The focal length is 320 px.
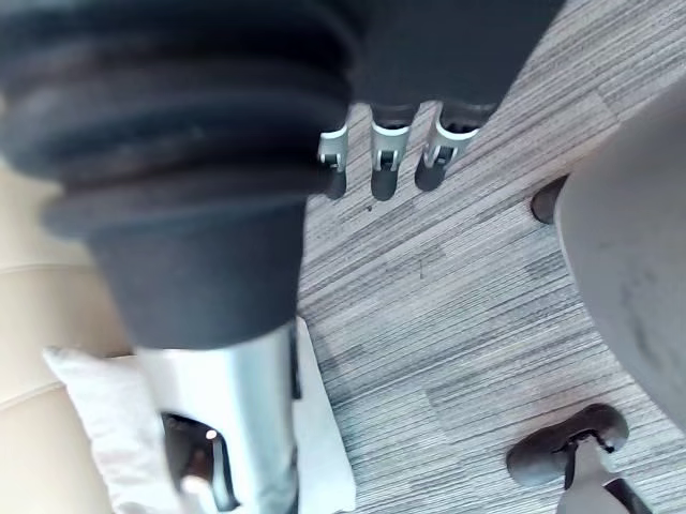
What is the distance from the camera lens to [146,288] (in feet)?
0.204

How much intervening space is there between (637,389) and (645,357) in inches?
16.86

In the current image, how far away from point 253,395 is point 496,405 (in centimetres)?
57.6

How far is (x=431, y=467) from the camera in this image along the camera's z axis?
1.872 ft

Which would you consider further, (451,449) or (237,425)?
(451,449)

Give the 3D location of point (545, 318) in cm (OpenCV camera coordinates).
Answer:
(33.4, 7.7, 51.2)

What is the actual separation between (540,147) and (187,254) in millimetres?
618

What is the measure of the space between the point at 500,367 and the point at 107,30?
0.610 meters

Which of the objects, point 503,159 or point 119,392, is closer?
point 119,392

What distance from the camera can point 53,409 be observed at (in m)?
0.439

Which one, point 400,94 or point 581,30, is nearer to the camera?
point 400,94

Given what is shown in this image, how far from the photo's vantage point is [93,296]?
1.763 feet

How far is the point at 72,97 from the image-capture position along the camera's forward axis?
47mm

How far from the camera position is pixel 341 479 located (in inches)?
22.60

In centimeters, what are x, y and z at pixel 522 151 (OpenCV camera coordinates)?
(31.0, -19.3, 53.1)

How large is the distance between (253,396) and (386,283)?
0.551 meters

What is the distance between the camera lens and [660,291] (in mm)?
151

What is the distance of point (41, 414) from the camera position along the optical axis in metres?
0.434

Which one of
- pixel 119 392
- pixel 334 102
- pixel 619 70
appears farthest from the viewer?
pixel 619 70

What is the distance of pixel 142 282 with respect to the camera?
0.062 m

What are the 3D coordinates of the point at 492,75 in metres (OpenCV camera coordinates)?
(0.035, -0.042, 0.070)

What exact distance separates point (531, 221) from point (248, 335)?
0.574 metres

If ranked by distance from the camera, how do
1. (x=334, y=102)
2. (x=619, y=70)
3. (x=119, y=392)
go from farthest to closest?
1. (x=619, y=70)
2. (x=119, y=392)
3. (x=334, y=102)
